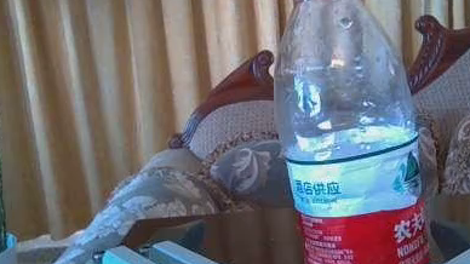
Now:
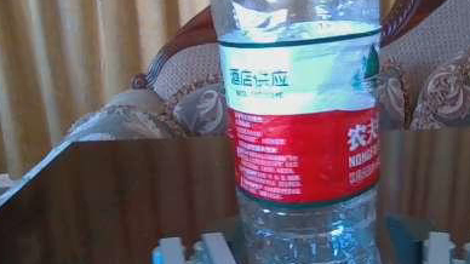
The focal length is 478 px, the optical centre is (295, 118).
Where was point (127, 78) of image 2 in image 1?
[163, 137]
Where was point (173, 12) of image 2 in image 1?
[205, 72]
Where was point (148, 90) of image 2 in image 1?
[184, 149]
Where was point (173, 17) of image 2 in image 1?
[206, 77]
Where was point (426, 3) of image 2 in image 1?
[451, 51]
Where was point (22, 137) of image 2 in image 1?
[63, 198]
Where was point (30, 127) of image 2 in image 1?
[71, 189]
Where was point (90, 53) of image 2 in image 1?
[126, 115]
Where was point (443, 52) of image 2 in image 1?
out of view
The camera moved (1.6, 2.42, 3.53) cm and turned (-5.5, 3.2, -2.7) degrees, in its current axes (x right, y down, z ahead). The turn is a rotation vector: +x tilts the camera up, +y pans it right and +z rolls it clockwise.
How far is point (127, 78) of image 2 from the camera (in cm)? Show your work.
Same point in image 1: (163, 137)
Lens distortion: small
Without the rotation = (163, 137) rotated by (5.5, -3.2, 2.7) degrees = (134, 84)
Shift in x = 134 - 127 = 7 px, too small to triangulate
Estimated depth ~ 210.5 cm
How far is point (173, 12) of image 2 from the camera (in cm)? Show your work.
Same point in image 1: (205, 72)
Lens distortion: small
Without the rotation = (205, 72) rotated by (5.5, -3.2, 2.7) degrees = (179, 19)
Shift in y = 19 - 12 = 7 px, too small to triangulate
Estimated depth ~ 205.5 cm
